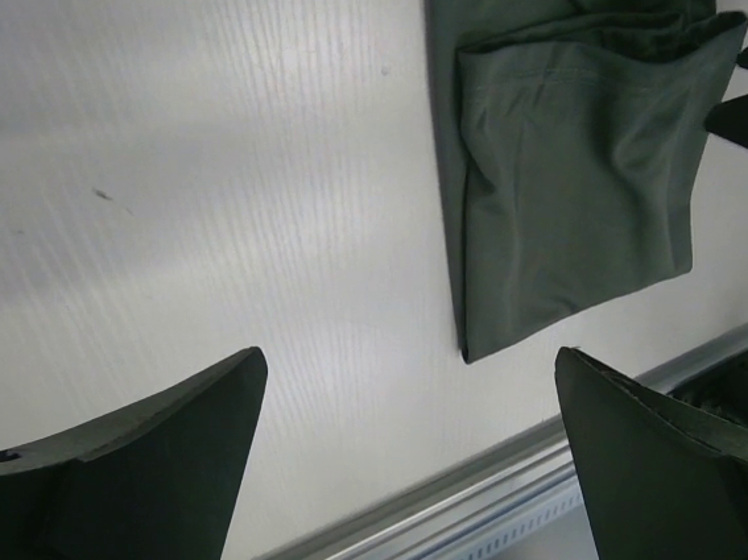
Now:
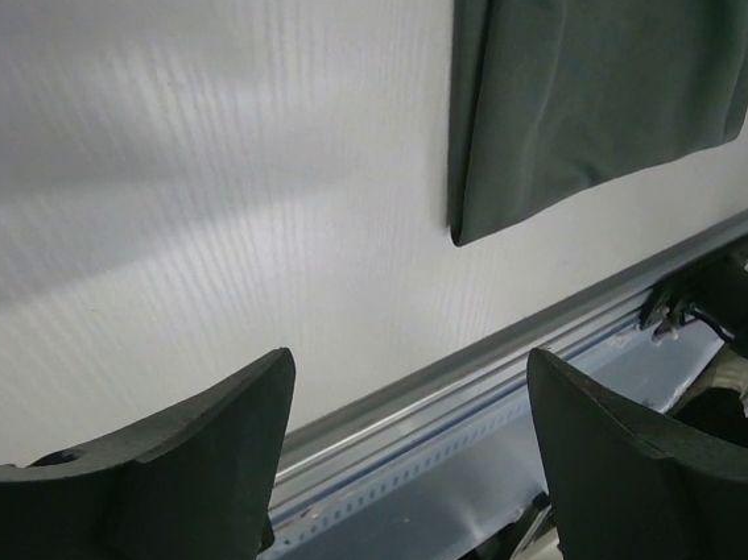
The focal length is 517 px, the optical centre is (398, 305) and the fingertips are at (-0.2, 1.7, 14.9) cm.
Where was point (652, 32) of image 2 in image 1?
[592, 210]
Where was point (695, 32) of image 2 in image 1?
[624, 206]
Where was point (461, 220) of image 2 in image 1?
[466, 344]
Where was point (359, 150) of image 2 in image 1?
[387, 302]
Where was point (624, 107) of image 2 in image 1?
[584, 258]
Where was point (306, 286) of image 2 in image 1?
[357, 395]
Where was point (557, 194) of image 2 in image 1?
[544, 321]
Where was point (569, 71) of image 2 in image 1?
[533, 242]
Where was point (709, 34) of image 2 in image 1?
[633, 208]
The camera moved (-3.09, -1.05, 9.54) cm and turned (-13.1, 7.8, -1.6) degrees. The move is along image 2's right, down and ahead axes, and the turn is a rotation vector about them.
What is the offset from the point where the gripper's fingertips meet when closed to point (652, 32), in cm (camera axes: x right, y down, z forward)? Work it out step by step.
In image 1: (592, 210)
Lens distortion: small
Corrected for the turn = (592, 210) rotated by (13.1, -7.8, 1.6) degrees = (530, 92)
Shift in x = 530 - 652 = -122 px
Pixels from centre = 530 - 398 = 132 px
Depth = (focal length * move right - pixels from centre * move ahead) / shift = (517 * (-3.09) - 132 * 9.54) / (-122) = (-1597.53 - 1259.28) / (-122) = -2856.81 / (-122) = 23.4 cm
Right of the camera ~ 11.9 cm
Down from the camera ~ -12.7 cm
From the fingertips = (right, down, depth) - fingertips = (11.9, -12.7, 23.4) - (-0.2, 1.7, 14.9) = (12.1, -14.4, 8.5) cm
Between the fingers? no
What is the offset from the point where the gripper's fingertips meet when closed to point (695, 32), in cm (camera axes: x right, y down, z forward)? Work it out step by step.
In image 1: (624, 206)
Lens distortion: small
Corrected for the turn = (624, 206) rotated by (13.1, -7.8, 1.6) degrees = (561, 90)
Shift in x = 561 - 695 = -134 px
Pixels from centre = 561 - 398 = 163 px
Depth = (focal length * move right - pixels from centre * move ahead) / shift = (517 * (-3.09) - 163 * 9.54) / (-134) = (-1597.53 - 1555.02) / (-134) = -3152.55 / (-134) = 23.5 cm
Right of the camera ~ 14.0 cm
Down from the camera ~ -12.8 cm
From the fingertips = (right, down, depth) - fingertips = (14.0, -12.8, 23.5) - (-0.2, 1.7, 14.9) = (14.2, -14.5, 8.6) cm
Between the fingers? no
